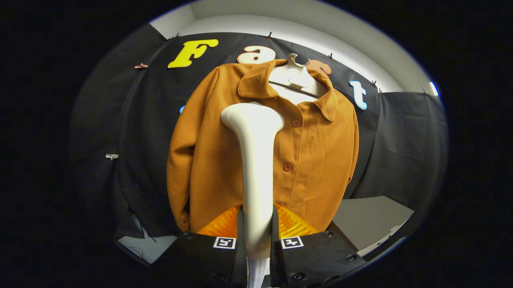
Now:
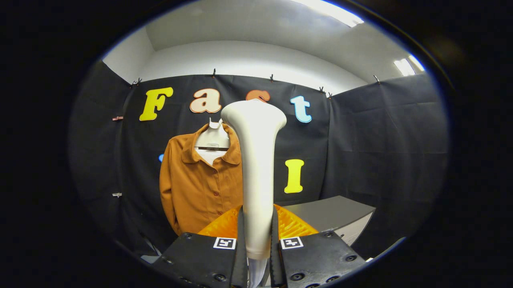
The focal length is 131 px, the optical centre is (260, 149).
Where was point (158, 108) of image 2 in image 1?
[196, 56]
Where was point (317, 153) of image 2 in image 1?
[365, 145]
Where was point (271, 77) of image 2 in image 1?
[331, 56]
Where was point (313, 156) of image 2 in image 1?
[361, 147]
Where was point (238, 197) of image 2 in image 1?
[320, 177]
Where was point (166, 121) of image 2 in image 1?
[202, 70]
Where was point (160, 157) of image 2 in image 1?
[182, 108]
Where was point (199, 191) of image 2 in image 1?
hidden
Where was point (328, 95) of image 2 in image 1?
[378, 91]
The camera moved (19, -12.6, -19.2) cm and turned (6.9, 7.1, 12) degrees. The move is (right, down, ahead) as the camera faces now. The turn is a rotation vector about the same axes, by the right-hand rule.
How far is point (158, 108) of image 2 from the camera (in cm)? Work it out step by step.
Match in image 1: (196, 56)
Lens distortion: too large to triangulate
Estimated depth ≈ 71.8 cm
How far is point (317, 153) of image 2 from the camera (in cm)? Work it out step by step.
Match in image 1: (365, 145)
Lens distortion: too large to triangulate
Estimated depth ≈ 104.9 cm
